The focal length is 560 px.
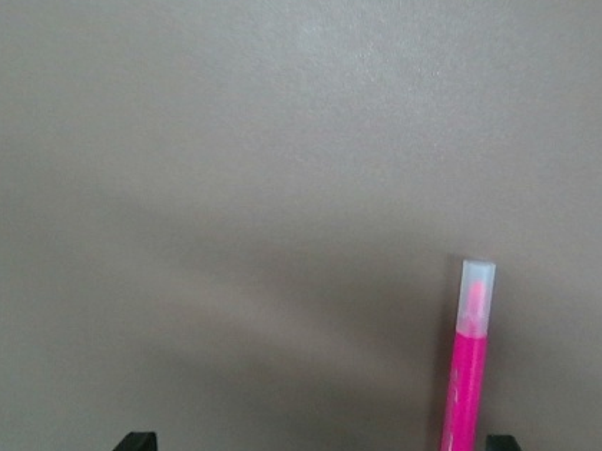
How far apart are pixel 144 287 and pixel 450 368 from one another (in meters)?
0.158

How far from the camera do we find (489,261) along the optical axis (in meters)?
0.258

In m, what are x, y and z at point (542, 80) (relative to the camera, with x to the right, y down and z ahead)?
(0.110, -0.066, 0.243)

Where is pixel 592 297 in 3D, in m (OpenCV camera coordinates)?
(0.139, 0.034, 0.251)

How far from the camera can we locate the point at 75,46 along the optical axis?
0.910 feet

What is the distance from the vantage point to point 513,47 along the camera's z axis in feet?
0.800

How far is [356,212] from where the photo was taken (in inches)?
10.44

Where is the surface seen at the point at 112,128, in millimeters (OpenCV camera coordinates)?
(-90, -47, 280)

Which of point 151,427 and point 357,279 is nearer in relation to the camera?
point 357,279

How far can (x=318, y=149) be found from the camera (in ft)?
0.867

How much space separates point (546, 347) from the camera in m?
0.258

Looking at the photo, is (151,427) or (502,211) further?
(151,427)

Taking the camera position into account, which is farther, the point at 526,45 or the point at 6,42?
the point at 6,42

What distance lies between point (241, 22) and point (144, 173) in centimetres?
8.6

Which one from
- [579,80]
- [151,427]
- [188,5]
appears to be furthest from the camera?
[151,427]

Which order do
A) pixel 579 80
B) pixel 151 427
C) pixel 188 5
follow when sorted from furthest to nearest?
pixel 151 427 → pixel 188 5 → pixel 579 80

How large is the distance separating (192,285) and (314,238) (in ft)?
0.217

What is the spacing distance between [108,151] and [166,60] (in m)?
0.053

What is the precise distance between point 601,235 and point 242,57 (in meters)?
0.188

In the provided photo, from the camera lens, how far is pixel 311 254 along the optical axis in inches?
10.68

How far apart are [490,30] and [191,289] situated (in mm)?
189

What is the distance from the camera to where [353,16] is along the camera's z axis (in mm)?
254

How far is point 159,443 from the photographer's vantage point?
29.8 centimetres
